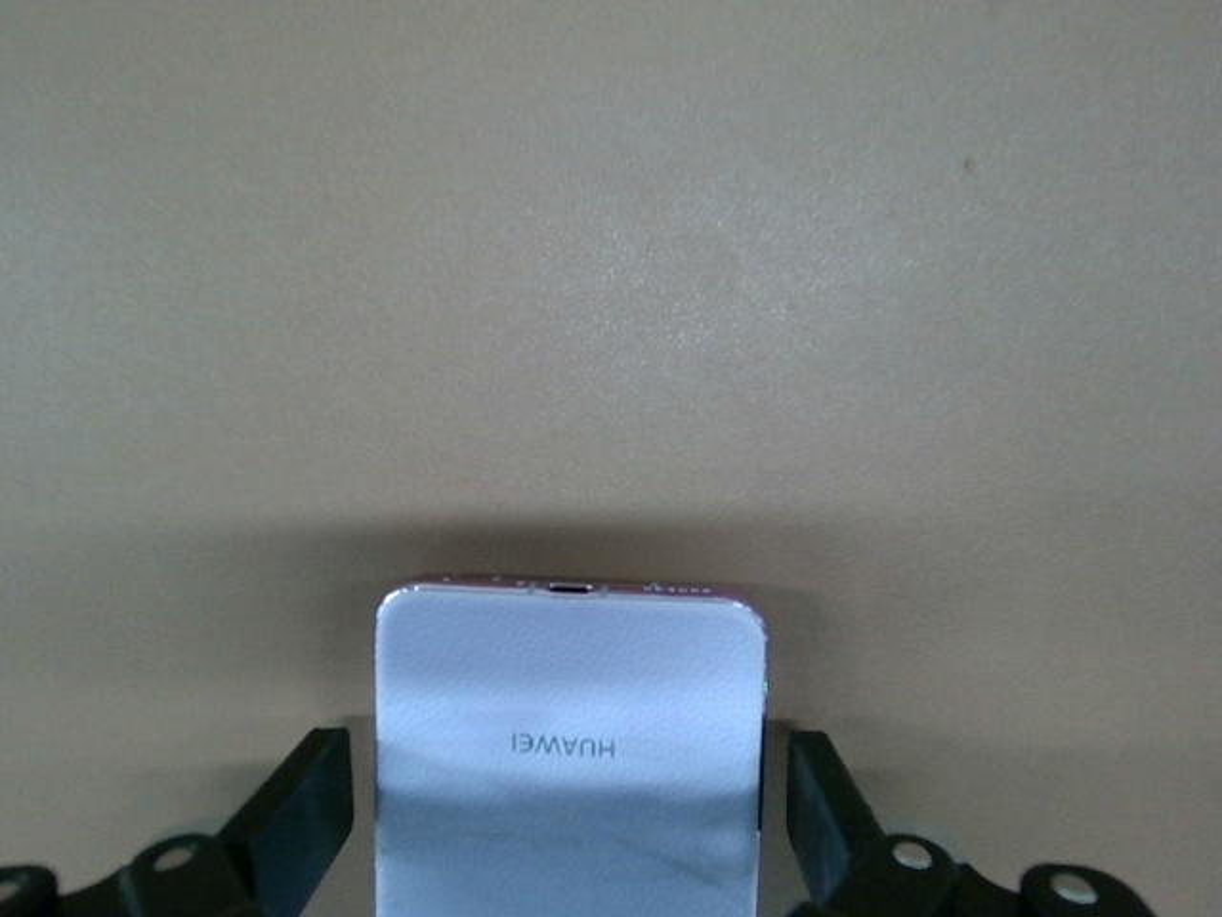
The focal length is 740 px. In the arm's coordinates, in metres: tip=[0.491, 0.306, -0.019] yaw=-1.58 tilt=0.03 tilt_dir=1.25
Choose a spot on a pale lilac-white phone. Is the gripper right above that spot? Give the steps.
Pale lilac-white phone: at (569, 726)
Spot straight below the gripper: (570, 746)
Gap right in the image ≈ 0.003 m
Gap up in the image ≈ 0.017 m
Image right, in the arm's axes = (cos(yaw), sin(yaw)) = (cos(-1.58), sin(-1.58)) = (-0.009, -1.000)
Image up, in the arm's axes = (-sin(yaw), cos(yaw)) = (1.000, -0.009)
Move = gap right × image right + gap up × image up = 0.003 × (-0.009, -1.000) + 0.017 × (1.000, -0.009) = (0.017, -0.003) m
New position = tip + move = (0.491, 0.306) + (0.017, -0.003) = (0.508, 0.303) m
Length of the move = √(0.017² + (-0.003)²) = 0.017 m
Lined up (within 0.02 m)? 0.017 < 0.02, so yes
